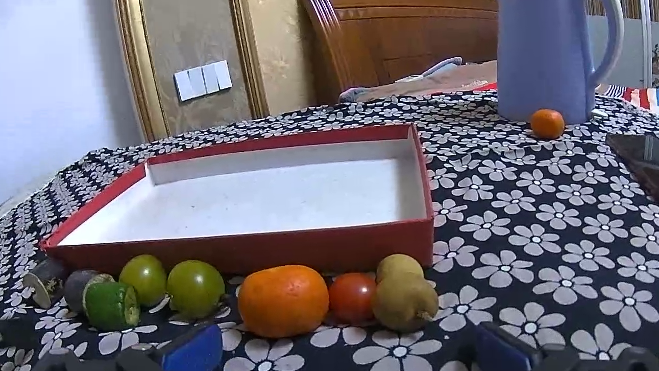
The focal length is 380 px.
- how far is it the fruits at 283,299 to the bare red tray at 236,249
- 0.069 m
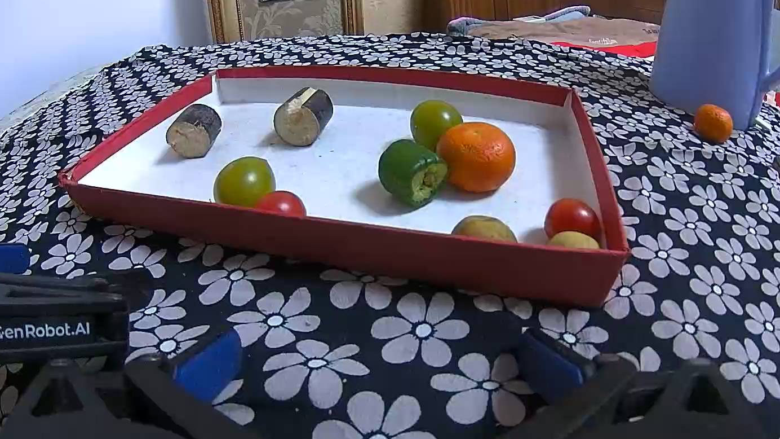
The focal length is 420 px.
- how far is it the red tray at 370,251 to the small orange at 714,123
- 0.367 m
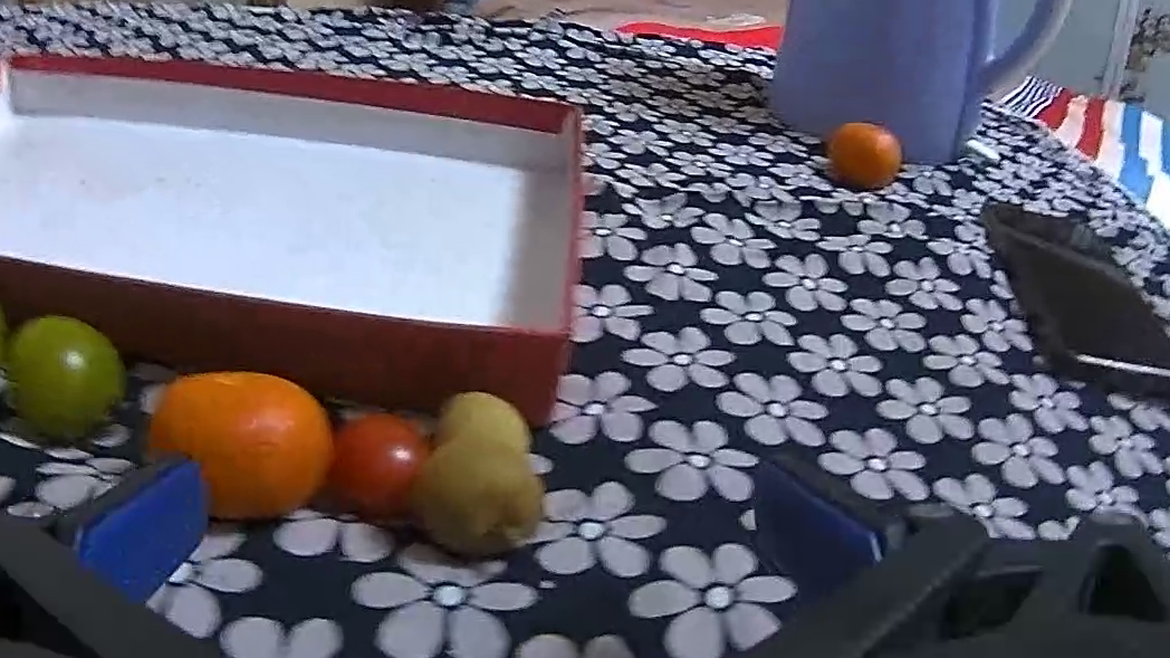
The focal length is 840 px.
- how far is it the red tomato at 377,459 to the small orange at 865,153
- 0.357 m
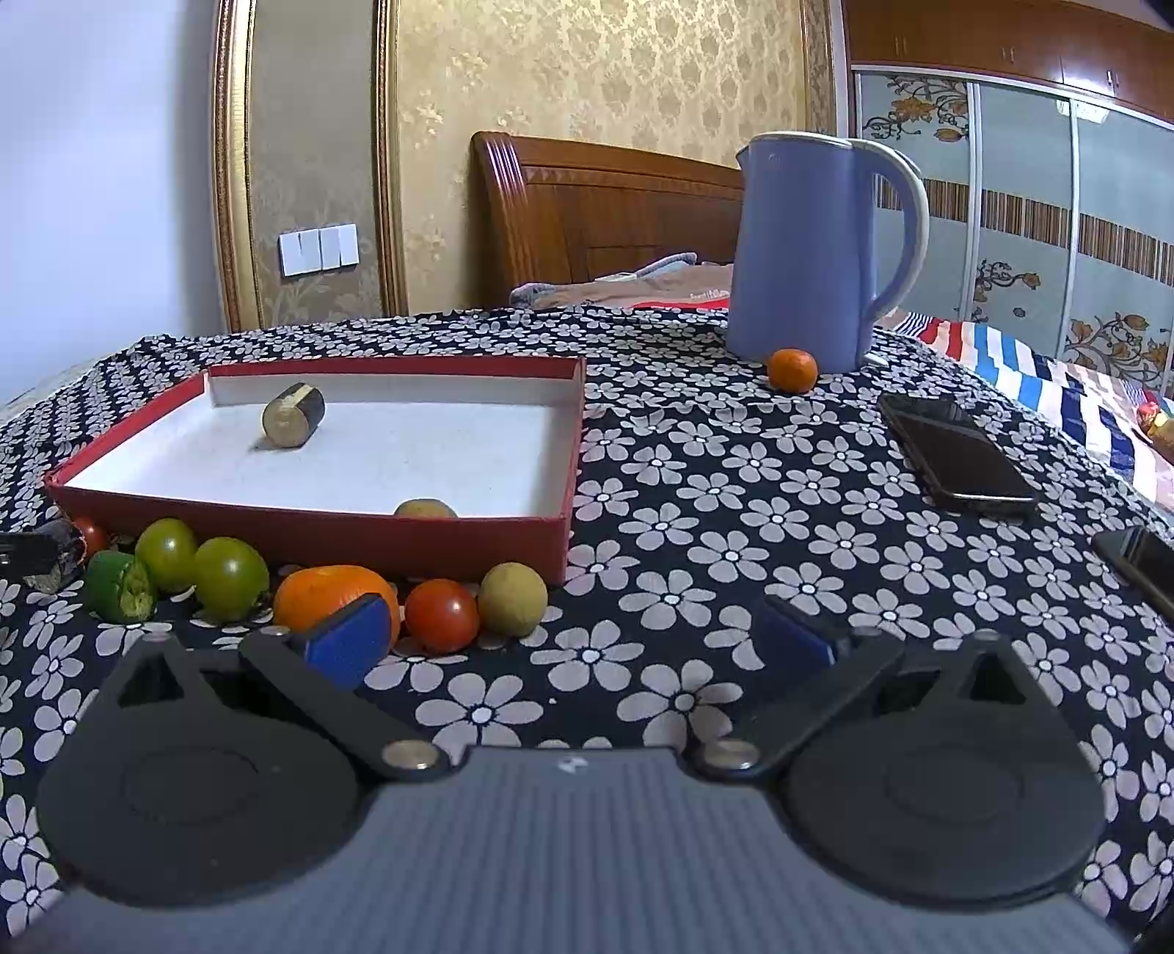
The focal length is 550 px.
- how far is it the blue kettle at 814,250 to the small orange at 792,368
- 0.132 m
